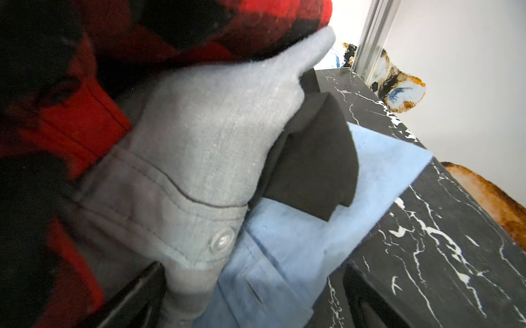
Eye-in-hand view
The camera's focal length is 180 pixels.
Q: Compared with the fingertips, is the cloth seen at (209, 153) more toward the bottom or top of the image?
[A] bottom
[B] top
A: B
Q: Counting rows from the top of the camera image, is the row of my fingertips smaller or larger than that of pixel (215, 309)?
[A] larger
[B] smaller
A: B
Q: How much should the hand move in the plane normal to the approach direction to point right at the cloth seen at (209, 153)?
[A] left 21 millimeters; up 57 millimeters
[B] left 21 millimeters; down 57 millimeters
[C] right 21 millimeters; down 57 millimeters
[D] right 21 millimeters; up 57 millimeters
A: A
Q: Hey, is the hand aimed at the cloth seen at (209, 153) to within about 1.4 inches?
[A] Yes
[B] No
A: B
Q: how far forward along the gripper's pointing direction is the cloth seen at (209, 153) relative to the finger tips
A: 11 millimeters
